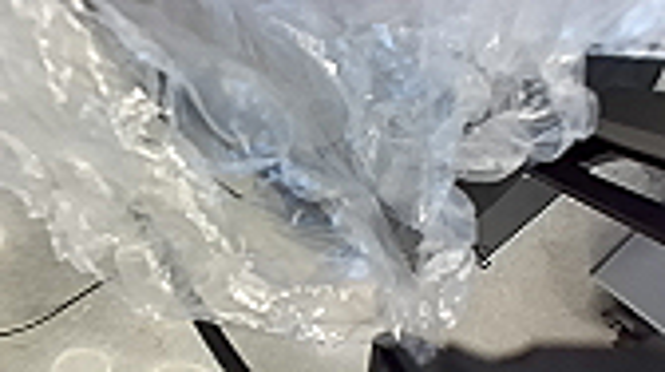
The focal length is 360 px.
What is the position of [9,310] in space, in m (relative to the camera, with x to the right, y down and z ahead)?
(-0.682, 0.264, 0.758)

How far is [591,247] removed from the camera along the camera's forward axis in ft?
3.843

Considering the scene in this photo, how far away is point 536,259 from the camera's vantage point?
112.6 centimetres

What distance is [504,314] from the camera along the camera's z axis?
119.5 cm

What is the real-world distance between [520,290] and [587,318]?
0.413 meters

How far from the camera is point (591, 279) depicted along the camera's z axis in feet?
4.077

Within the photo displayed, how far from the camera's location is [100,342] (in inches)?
33.05

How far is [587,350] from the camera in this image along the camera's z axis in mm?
90

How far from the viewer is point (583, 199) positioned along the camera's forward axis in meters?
0.292

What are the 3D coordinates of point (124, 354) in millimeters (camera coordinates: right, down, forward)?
(-501, 406, 865)

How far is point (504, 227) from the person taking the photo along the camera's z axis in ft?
2.165

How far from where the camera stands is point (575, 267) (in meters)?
1.194

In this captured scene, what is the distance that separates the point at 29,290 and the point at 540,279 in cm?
138.1

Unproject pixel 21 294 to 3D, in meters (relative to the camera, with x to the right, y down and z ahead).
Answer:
(-0.653, 0.229, 0.753)
